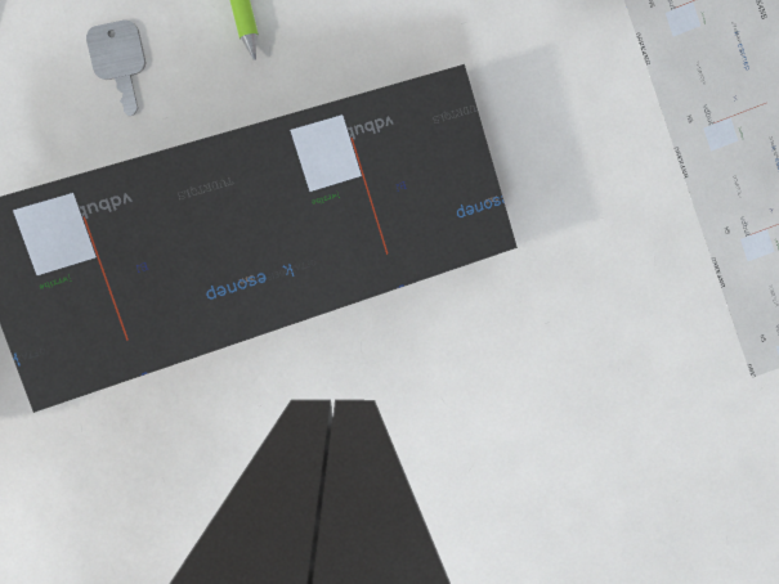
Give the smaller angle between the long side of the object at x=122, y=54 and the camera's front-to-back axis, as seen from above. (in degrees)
9°

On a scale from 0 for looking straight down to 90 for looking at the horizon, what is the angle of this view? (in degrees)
8°

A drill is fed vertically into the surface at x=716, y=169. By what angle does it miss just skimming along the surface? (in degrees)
90°

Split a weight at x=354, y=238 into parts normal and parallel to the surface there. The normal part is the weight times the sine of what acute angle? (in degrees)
76°

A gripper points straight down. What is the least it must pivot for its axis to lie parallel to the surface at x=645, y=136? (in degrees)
90°

